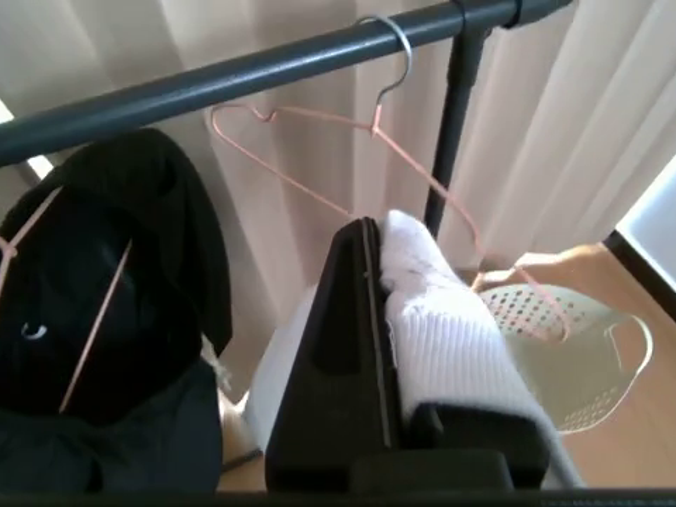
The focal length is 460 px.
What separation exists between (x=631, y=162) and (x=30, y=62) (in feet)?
4.50

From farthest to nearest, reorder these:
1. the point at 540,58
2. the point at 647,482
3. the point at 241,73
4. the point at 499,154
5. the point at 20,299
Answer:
the point at 647,482
the point at 499,154
the point at 540,58
the point at 20,299
the point at 241,73

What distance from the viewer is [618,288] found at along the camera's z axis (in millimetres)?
1583

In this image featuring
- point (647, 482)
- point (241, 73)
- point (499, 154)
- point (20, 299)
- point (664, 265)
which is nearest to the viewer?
point (241, 73)

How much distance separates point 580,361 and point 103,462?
4.019ft

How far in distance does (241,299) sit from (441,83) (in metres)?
0.58

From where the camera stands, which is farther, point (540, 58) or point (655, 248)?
point (655, 248)

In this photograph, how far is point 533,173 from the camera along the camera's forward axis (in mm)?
1099

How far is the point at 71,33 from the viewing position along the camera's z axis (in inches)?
19.01

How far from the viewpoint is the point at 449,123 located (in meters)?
0.41

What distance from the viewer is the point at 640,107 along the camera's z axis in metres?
1.04

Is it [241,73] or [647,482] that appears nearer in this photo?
[241,73]

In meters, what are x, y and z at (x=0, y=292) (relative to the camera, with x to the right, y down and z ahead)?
(-0.234, 0.027, 0.322)

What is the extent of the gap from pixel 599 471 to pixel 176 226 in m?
1.31

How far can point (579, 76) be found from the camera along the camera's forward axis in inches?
34.17

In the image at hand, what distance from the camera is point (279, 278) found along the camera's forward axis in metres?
0.97

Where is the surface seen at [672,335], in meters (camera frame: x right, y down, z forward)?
(1.080, 0.266, 1.475)

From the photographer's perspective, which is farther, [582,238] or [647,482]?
[582,238]

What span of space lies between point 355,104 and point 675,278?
1.33 m

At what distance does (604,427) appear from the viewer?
4.326ft

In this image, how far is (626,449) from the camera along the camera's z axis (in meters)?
1.28

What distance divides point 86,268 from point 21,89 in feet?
0.73

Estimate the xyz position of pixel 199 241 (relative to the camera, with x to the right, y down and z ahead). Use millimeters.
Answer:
(-175, -16, 587)
